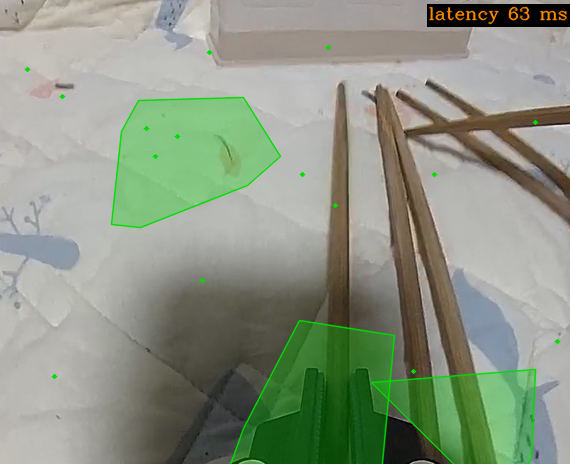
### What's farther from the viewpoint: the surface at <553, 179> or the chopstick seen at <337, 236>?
Checking the surface at <553, 179> against the chopstick seen at <337, 236>, the farther from the camera turns out to be the surface at <553, 179>.

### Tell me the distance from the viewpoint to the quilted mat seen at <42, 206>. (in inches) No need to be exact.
From where the picture was taken, the quilted mat seen at <42, 206> is about 7 in away.

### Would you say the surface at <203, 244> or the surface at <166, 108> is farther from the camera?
Ranking the surface at <203, 244> and the surface at <166, 108> by depth, the farther comes out as the surface at <166, 108>.

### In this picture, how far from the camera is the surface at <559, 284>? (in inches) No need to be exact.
The camera sees the surface at <559, 284> at a depth of 6 in.

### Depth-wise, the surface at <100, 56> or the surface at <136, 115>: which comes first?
Between the surface at <100, 56> and the surface at <136, 115>, the lens is nearest to the surface at <136, 115>.

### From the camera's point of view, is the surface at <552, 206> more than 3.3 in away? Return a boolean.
true

